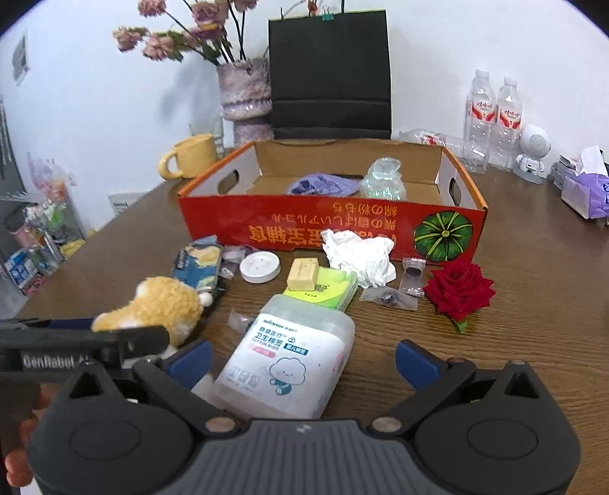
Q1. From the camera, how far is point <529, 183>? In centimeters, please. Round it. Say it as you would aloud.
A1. forty-six centimetres

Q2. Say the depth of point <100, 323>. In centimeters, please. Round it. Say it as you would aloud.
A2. seventeen centimetres

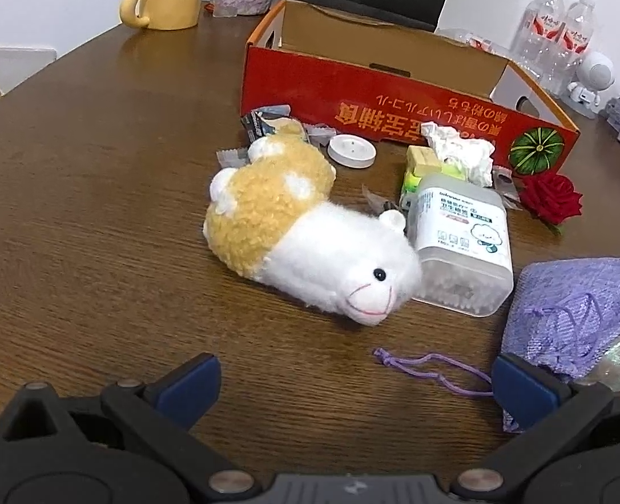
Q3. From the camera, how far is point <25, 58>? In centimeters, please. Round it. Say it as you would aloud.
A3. eighty-five centimetres

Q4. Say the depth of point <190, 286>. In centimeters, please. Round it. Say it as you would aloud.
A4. twenty-four centimetres

